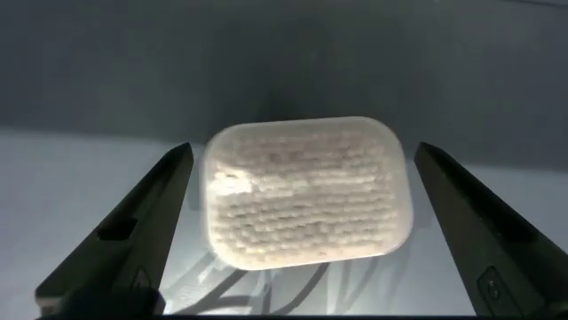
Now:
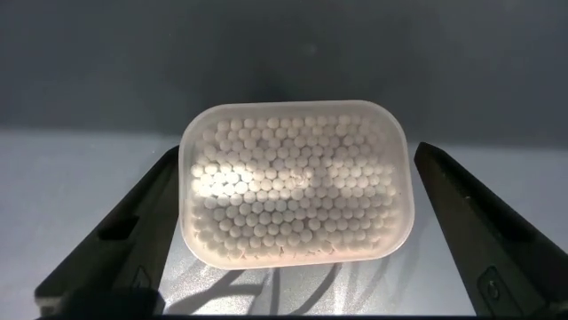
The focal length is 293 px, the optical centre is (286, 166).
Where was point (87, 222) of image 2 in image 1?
hidden
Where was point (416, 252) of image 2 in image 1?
[407, 252]
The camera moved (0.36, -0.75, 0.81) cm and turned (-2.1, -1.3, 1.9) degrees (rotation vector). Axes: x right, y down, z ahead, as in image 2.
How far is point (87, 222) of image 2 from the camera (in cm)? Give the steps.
In image 1: hidden, so can't triangulate
Depth by eye ≈ 17.9 cm
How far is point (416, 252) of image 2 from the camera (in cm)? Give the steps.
In image 1: (407, 252)
Lens distortion: small
Without the rotation = (407, 252) rotated by (2.1, 1.3, -1.9) degrees = (416, 237)
Disparity in y = 237 − 252 = -15 px
Pixels from centre = 237 − 166 = 71 px
Depth = (focal length × move down − pixels from centre × move ahead) / disparity = (293 × (-0.75) − 71 × 0.81) / (-15) = (-219.75 − 57.51) / (-15) = -277.26 / (-15) = 18.5 cm
